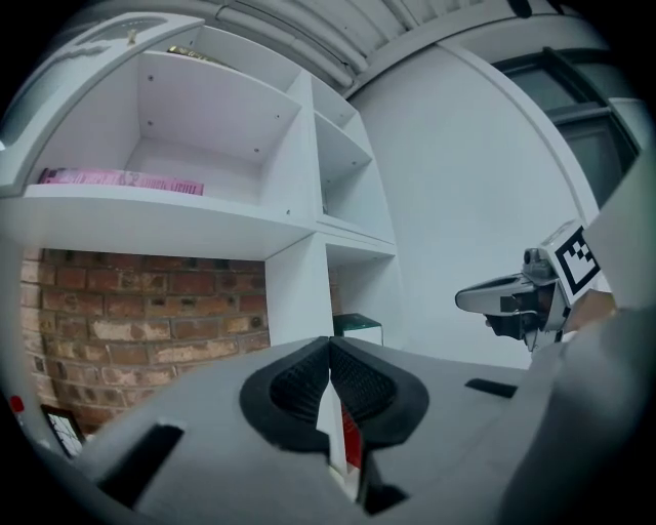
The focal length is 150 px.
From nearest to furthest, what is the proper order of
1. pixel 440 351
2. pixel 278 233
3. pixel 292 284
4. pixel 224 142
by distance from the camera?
pixel 278 233 < pixel 292 284 < pixel 224 142 < pixel 440 351

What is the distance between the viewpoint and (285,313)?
0.967 feet

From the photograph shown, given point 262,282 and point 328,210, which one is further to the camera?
point 328,210

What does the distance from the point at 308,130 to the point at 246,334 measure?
0.536 meters

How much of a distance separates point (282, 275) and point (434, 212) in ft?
2.372

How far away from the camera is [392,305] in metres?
0.408

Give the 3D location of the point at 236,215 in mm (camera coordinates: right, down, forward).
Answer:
(-103, -52, 154)

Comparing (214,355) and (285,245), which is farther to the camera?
(214,355)

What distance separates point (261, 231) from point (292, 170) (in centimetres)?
15.5

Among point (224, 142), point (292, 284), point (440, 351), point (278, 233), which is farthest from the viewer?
point (440, 351)

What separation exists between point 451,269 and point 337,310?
53.1 centimetres

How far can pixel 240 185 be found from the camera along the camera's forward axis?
0.386 metres

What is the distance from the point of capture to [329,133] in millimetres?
355

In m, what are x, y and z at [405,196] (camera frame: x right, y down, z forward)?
(0.406, -0.348, 0.735)

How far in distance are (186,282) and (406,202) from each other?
0.952 metres

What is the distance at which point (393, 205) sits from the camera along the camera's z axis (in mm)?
787

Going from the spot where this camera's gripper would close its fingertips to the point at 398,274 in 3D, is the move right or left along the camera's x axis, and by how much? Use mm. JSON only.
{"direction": "right", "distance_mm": 180}

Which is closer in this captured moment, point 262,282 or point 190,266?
point 190,266

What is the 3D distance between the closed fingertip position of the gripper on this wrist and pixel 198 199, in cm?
18.4

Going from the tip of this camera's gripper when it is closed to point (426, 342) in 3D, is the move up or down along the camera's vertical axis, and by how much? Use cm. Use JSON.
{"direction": "down", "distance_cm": 34.4}

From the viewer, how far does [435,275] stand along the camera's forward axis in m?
0.631

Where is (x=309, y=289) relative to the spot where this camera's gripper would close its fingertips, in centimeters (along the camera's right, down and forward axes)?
(-3.9, -1.0, 12.9)

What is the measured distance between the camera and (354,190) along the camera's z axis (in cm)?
51.9

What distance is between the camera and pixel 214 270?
368 millimetres

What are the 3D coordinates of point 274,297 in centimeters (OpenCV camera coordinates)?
(-12.4, 8.2, 33.7)

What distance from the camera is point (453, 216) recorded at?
56.4 cm

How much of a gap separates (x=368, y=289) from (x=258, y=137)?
1.791ft
